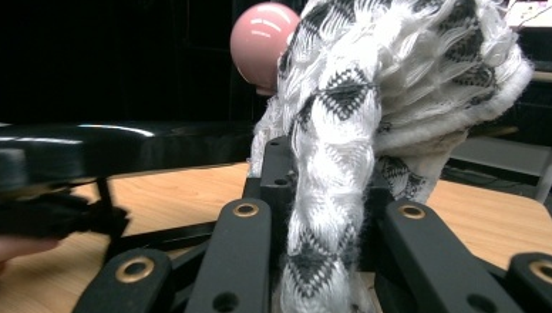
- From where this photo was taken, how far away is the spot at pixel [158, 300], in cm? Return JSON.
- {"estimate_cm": 5.4}
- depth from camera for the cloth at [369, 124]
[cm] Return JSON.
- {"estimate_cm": 7.2}
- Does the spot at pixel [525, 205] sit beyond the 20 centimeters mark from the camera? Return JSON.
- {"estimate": true}
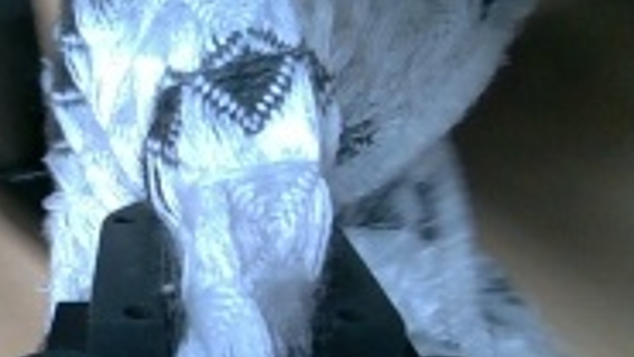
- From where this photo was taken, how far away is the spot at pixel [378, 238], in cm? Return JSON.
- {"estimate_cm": 10.9}
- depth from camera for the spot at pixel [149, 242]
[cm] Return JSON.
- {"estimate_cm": 8.9}
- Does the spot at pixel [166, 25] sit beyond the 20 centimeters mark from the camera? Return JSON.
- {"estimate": false}
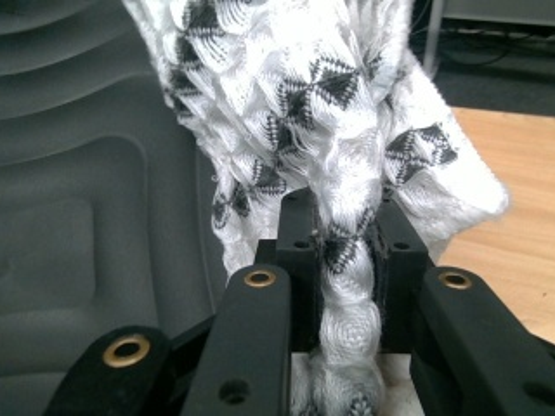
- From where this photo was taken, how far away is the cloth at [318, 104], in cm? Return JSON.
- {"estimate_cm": 8.2}
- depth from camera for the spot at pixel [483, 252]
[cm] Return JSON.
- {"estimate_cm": 27.7}
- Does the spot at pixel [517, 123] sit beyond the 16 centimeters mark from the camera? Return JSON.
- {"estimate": true}
